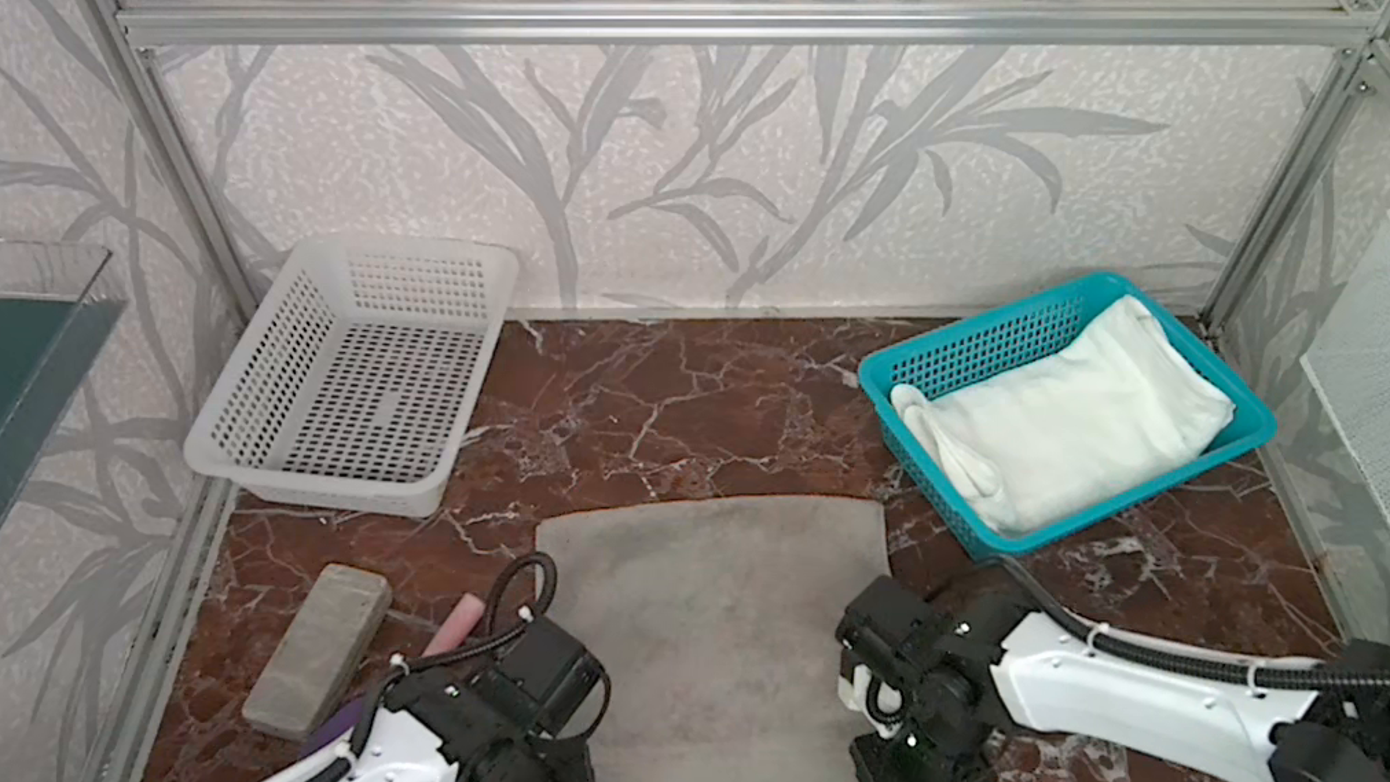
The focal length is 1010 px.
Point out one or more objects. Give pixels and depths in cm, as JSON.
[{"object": "teal plastic basket", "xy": [1002, 337], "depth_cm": 112.9}, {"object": "grey plastic basket", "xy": [366, 359], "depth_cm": 120.4}]
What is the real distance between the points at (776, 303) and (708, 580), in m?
0.423
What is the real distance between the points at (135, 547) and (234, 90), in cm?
48.5
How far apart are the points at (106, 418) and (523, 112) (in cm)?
51.8
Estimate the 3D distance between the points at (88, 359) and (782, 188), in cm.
71.4
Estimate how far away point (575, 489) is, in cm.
108.6
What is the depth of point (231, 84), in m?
1.041
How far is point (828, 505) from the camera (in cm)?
104.6
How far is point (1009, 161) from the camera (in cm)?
113.1
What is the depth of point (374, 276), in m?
1.209
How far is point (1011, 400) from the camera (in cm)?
111.7
